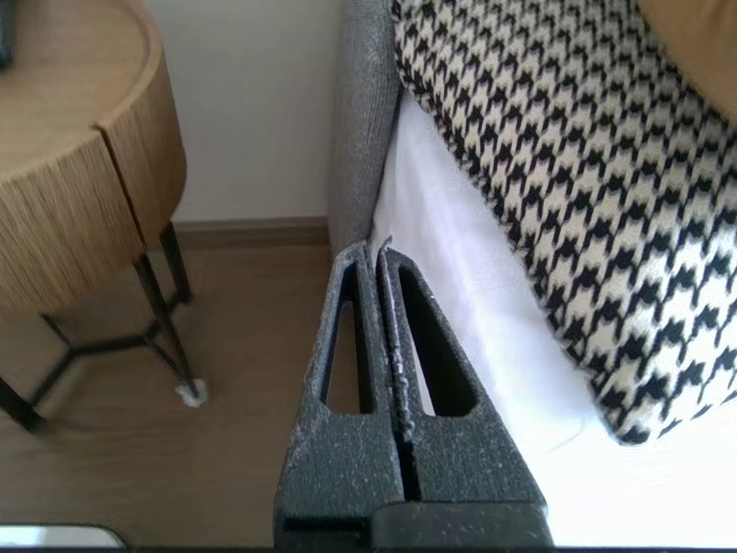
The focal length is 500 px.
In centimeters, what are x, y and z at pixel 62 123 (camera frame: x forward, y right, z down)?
(36.5, -23.9, -12.0)

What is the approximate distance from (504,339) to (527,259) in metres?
0.06

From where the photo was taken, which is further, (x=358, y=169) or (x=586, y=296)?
(x=358, y=169)

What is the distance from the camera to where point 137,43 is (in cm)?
43.8

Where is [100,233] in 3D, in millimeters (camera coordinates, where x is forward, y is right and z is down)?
(398, -227, -37)

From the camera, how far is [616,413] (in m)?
0.20

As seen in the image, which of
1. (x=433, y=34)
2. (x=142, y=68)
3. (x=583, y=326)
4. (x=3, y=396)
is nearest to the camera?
(x=583, y=326)

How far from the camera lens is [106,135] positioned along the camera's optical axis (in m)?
0.36

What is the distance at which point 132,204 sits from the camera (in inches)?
16.25

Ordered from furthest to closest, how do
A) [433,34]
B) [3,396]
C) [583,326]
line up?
1. [3,396]
2. [433,34]
3. [583,326]

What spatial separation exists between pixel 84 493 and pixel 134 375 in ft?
0.65

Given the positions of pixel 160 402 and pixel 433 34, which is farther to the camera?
pixel 160 402

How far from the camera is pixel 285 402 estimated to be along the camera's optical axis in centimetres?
81.8

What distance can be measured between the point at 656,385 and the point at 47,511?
0.82m

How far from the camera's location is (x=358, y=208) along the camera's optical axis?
54.4 centimetres

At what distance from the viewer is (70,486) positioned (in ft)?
2.32

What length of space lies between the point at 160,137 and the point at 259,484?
541mm

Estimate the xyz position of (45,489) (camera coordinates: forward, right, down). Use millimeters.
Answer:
(702, -489, 323)

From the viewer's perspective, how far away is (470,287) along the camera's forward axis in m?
0.30

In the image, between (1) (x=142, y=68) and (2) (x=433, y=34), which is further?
(1) (x=142, y=68)

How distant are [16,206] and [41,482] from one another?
585mm

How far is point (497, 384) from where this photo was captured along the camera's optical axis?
0.27m

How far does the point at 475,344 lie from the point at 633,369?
3.89 inches
